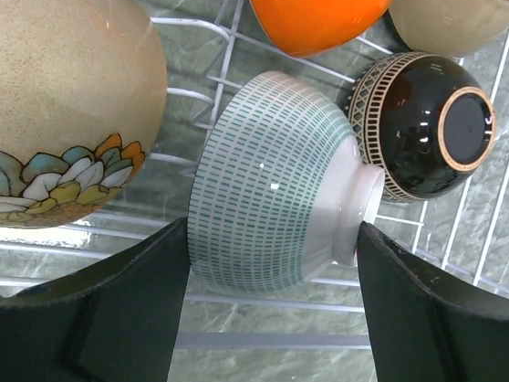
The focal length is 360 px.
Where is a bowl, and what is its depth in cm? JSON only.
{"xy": [422, 115], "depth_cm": 21.6}
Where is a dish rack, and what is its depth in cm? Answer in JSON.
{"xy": [21, 240], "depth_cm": 20.7}
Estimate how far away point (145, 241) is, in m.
0.116
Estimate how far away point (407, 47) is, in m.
0.295
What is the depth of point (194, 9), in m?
0.225
